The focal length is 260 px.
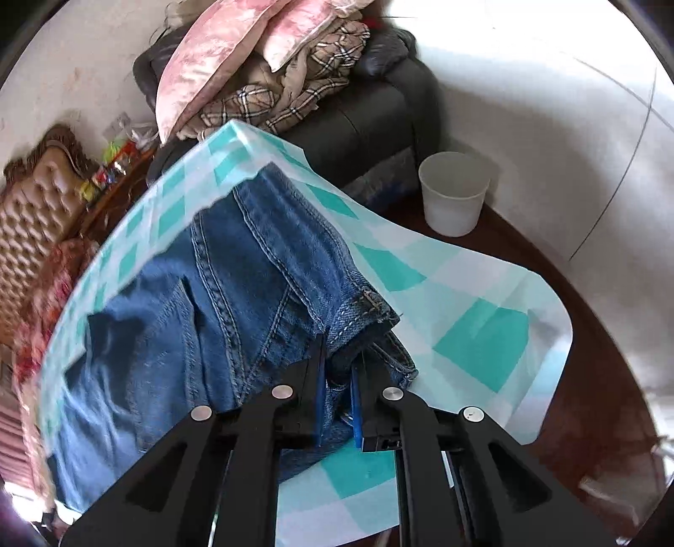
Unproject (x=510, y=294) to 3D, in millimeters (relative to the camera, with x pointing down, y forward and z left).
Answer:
(11, 157, -123)

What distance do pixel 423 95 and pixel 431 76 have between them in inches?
3.68

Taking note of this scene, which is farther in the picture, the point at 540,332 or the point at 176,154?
the point at 176,154

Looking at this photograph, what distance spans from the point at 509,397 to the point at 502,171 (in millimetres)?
788

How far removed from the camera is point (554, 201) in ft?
1.709

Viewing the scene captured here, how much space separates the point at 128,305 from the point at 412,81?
0.816 m

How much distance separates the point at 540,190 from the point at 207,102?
92.6 centimetres

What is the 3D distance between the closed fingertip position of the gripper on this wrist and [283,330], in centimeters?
3.8

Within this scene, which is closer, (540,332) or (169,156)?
(540,332)

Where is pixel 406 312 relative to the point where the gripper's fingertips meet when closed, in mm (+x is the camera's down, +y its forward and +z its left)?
(-14, 48, -46)

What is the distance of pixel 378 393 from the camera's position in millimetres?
82

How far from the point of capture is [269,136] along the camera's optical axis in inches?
15.48

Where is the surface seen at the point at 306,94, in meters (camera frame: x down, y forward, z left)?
(-0.474, 0.541, 0.082)

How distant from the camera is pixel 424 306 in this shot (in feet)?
0.590

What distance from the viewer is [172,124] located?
1.440 feet

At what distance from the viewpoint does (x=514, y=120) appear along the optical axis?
0.472m

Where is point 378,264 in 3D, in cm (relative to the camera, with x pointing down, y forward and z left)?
(-1.2, 21.2, -3.3)

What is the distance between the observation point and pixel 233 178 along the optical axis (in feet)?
0.896

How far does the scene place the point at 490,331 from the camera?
144mm

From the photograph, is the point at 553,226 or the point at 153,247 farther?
the point at 553,226

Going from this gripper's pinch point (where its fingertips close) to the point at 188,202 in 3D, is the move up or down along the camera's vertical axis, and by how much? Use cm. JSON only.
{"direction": "up", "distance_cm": 14.0}

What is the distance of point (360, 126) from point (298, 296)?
1.989 feet

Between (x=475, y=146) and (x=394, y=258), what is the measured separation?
72.1cm

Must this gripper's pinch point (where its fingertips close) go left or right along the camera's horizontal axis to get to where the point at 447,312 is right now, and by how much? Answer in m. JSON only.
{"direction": "right", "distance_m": 0.075}

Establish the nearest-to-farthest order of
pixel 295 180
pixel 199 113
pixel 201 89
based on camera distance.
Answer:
pixel 295 180, pixel 201 89, pixel 199 113

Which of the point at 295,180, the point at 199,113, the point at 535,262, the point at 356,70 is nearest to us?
the point at 295,180

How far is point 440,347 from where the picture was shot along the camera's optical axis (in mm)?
150
